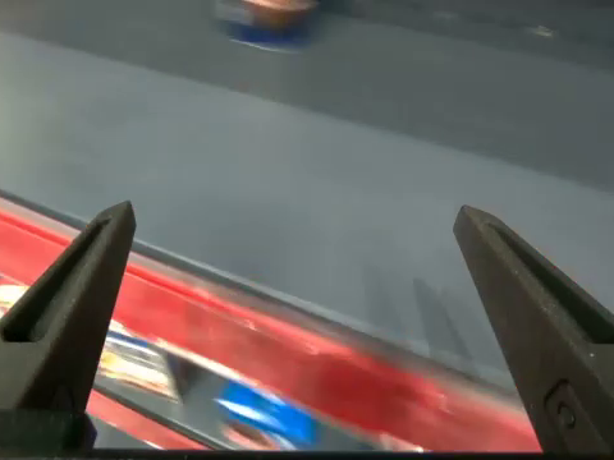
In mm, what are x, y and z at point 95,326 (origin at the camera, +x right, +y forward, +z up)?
(-47, 89, -22)

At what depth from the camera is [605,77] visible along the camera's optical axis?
29.3 centimetres

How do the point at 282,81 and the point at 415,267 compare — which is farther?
the point at 282,81

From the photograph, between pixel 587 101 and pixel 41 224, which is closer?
pixel 41 224

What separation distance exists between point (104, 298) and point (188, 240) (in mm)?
88

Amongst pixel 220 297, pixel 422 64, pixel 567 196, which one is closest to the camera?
pixel 220 297

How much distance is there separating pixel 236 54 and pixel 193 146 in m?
0.088

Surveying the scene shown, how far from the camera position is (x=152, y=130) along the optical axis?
220 millimetres

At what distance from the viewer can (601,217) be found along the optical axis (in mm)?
215

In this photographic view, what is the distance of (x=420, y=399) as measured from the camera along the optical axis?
168 mm

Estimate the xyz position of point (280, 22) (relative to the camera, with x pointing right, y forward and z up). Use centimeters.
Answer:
(-1.8, 28.2, 14.1)

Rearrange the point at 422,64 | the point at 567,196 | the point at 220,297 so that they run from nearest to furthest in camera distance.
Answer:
the point at 220,297, the point at 567,196, the point at 422,64

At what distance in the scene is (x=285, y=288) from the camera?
0.564ft

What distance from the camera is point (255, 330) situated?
173mm

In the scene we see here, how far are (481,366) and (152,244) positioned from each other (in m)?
0.142

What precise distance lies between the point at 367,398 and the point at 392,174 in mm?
109

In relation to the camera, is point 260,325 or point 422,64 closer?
point 260,325

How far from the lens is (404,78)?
271mm

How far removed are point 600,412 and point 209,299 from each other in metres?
0.133

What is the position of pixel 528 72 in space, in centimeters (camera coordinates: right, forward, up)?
(14.6, 28.9, 10.5)

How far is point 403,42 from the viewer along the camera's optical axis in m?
0.296

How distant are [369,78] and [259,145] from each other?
0.307 feet

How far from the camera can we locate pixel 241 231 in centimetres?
18.8
